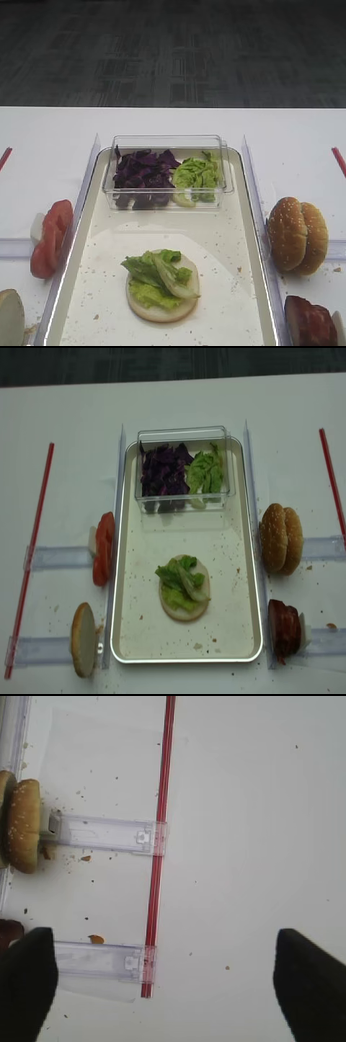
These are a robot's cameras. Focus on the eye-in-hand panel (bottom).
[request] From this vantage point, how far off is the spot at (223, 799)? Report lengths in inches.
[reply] Depth: 15.9 inches.
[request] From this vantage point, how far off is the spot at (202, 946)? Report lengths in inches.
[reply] Depth: 15.2 inches.
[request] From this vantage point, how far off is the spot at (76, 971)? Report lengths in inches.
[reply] Depth: 14.5 inches.
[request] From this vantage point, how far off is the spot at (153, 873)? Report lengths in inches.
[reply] Depth: 15.3 inches.
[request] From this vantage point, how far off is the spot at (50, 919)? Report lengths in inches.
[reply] Depth: 14.6 inches.
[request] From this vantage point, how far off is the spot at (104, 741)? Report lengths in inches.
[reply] Depth: 15.5 inches.
